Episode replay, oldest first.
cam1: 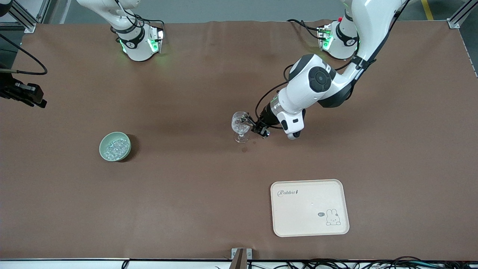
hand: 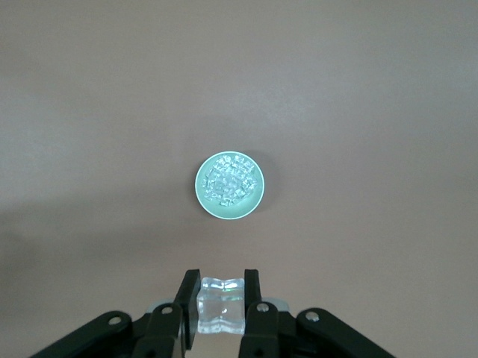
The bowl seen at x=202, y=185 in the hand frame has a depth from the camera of 577 millimetres.
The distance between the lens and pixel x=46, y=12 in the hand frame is 558 millimetres.
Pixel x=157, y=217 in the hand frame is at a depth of 620 millimetres.
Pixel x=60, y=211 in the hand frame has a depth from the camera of 611 millimetres.
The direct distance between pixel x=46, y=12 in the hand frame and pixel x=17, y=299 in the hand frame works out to 606 millimetres.
